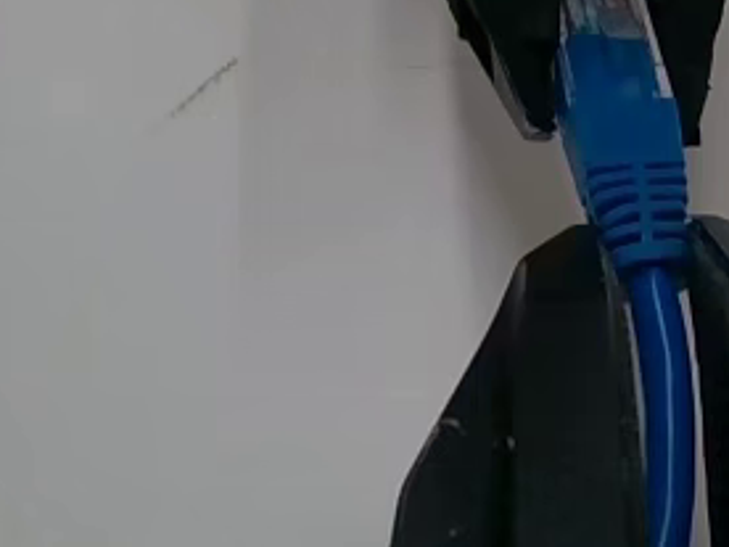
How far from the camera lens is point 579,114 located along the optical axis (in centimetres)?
10.0

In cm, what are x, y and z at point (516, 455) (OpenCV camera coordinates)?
(1.0, 1.2, 6.7)

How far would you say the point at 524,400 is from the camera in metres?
0.071

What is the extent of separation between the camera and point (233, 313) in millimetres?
169

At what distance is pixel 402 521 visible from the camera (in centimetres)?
7.1

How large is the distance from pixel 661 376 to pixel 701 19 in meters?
0.048

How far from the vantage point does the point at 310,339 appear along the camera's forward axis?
0.166 meters

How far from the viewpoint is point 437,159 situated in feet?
0.574

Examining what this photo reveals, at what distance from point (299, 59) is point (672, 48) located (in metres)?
0.089

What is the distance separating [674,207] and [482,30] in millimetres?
31

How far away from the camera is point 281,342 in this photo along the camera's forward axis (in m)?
0.167

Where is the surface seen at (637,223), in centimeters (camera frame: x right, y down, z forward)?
(2.4, -0.4, 9.1)

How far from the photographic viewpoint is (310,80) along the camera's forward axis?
0.606 feet

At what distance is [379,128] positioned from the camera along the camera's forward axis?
0.179 metres

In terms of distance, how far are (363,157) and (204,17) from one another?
4.3 cm

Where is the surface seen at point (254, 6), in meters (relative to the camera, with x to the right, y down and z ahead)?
(-0.020, -0.049, 0.193)
